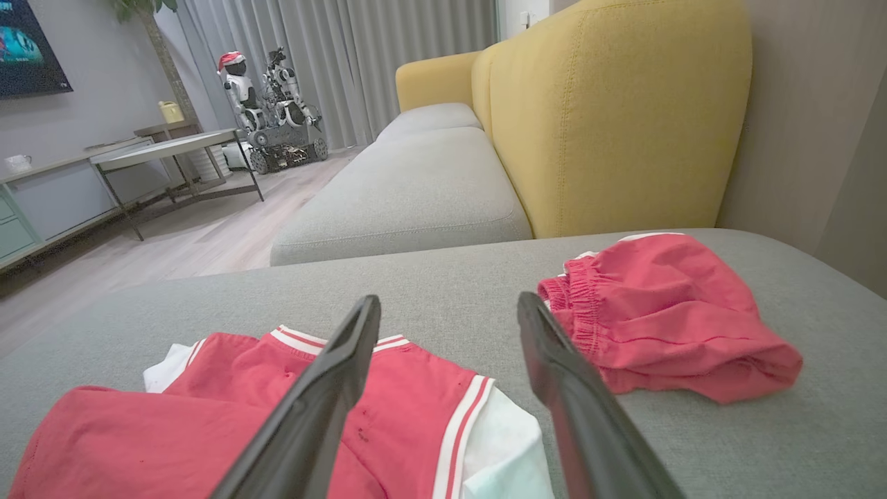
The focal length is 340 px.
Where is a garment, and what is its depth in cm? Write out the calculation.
Position in the image: (651, 303)
Endpoints: (607, 248), (728, 402)
Apparent span = √((728 - 607)² + (402 - 248)²) = 196 px
Physical span ≈ 14.9 cm
Depth = focal length · physical span / apparent span = 340 · 14.9 / 196 = 25.8 cm
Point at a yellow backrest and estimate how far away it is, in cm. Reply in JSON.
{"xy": [620, 78], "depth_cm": 48.9}
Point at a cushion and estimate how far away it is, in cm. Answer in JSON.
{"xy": [420, 196], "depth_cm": 76.2}
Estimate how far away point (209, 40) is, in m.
3.29
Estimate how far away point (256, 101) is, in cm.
336.3
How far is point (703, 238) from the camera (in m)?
0.46
